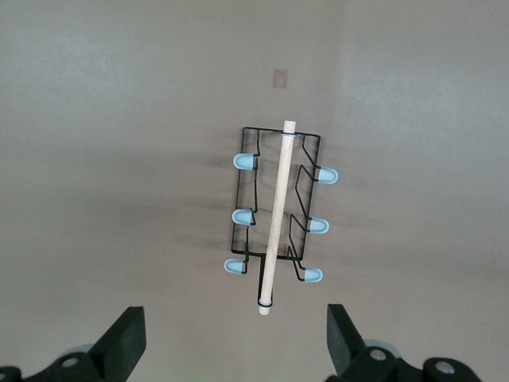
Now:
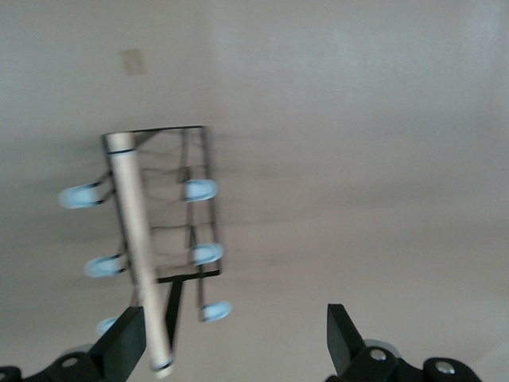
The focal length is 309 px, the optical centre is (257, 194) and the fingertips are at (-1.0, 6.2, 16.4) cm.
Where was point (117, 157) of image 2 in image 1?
[285, 136]
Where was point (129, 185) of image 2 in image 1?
[286, 158]
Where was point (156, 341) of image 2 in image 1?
[266, 284]
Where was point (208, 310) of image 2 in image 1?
[307, 273]
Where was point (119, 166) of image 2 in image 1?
[285, 144]
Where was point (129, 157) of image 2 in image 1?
[291, 139]
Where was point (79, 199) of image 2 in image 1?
[244, 163]
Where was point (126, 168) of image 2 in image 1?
[288, 146]
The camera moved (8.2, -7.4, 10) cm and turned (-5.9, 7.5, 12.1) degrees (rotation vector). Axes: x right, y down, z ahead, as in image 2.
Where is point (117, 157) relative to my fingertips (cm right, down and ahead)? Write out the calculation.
Match in image 1: (285, 136)
Lens distortion: small
With the camera's turn undone = (285, 136) rotated by (5.9, -7.5, -12.1) degrees = (228, 102)
Shift in x = 228 - 117 = 111 px
Pixels from centre = 228 - 257 = -29 px
Depth = (focal length * move right - pixels from centre * move ahead) / shift = (309 * 8.2 - (-29) * 10) / 111 = (2533.8 - (-290)) / 111 = 2823.8 / 111 = 25.4 cm
Right of the camera = (x - centre x) * depth / focal length = (117 - 257) * 25.4 / 309 = -11.5 cm
Down from the camera = (y - centre y) * depth / focal length = (157 - 194) * 25.4 / 309 = -3.0 cm
From the fingertips = (right, down, depth) - fingertips = (-11.5, -3.0, 25.4) - (-1.0, 6.2, 16.4) = (-10.5, -9.2, 9.0) cm
Is that point where the fingertips would close? no
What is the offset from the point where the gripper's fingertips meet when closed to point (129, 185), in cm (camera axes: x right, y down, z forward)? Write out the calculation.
Match in image 1: (286, 158)
Lens distortion: small
With the camera's turn undone = (286, 158) rotated by (5.9, -7.5, -12.1) degrees = (234, 124)
Shift in x = 234 - 129 = 105 px
Pixels from centre = 234 - 257 = -23 px
Depth = (focal length * move right - pixels from centre * move ahead) / shift = (309 * 8.2 - (-23) * 10) / 105 = (2533.8 - (-230)) / 105 = 2763.8 / 105 = 26.3 cm
Right of the camera = (x - centre x) * depth / focal length = (129 - 257) * 26.3 / 309 = -10.9 cm
Down from the camera = (y - centre y) * depth / focal length = (185 - 194) * 26.3 / 309 = -0.8 cm
From the fingertips = (right, down, depth) - fingertips = (-10.9, -0.8, 26.3) - (-1.0, 6.2, 16.4) = (-9.9, -7.0, 9.9) cm
Is that point where the fingertips would close? no
